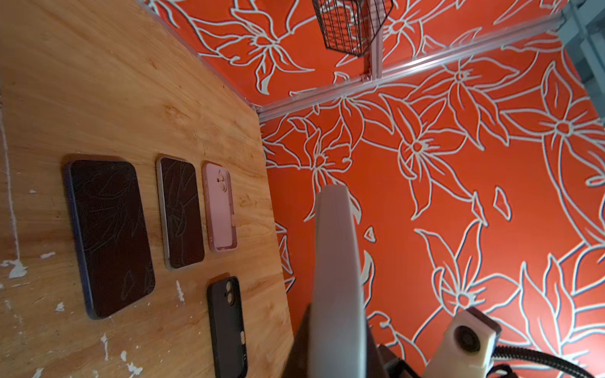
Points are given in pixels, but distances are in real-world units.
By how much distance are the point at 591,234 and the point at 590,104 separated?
328 mm

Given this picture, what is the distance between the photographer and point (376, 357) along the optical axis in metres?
0.070

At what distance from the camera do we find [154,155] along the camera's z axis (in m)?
0.383

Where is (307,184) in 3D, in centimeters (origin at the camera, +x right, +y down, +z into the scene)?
(2.0, -1.8, 82.6)

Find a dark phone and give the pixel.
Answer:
(109, 237)

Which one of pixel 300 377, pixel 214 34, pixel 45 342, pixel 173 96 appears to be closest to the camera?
pixel 300 377

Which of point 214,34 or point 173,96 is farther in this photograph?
point 214,34

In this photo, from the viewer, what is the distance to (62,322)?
252 mm

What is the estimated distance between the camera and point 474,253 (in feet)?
2.194

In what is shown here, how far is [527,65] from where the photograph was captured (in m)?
0.669

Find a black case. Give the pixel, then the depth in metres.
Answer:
[226,337], 0.443 metres

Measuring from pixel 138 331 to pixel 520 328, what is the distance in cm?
81.1

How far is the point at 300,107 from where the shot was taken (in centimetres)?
85.4

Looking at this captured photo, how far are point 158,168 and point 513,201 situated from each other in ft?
2.694

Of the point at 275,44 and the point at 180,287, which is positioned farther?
the point at 275,44

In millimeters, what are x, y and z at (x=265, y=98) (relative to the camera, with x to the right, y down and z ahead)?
(-113, -272, 816)

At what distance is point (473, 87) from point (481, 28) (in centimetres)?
15.2

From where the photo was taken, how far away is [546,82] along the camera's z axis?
2.134 feet

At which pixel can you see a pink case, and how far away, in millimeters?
(219, 209), 502 millimeters

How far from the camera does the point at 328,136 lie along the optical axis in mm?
823
